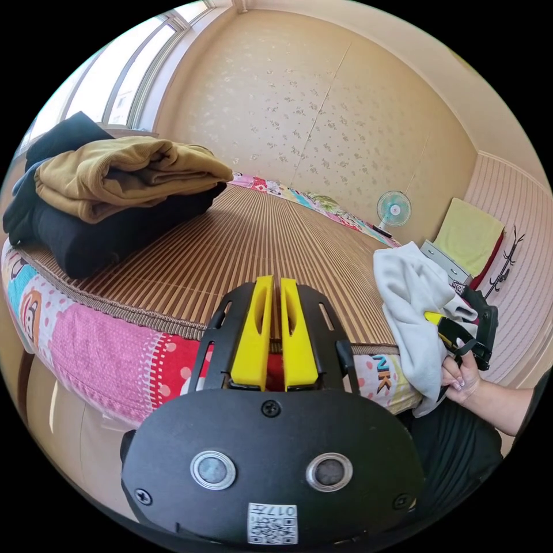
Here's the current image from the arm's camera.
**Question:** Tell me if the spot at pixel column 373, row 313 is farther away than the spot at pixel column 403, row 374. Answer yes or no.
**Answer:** Yes.

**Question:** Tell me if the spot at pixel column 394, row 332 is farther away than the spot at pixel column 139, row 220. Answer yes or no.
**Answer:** Yes.

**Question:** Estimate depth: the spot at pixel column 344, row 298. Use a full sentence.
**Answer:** Looking through the camera, the spot at pixel column 344, row 298 is about 246 mm away.

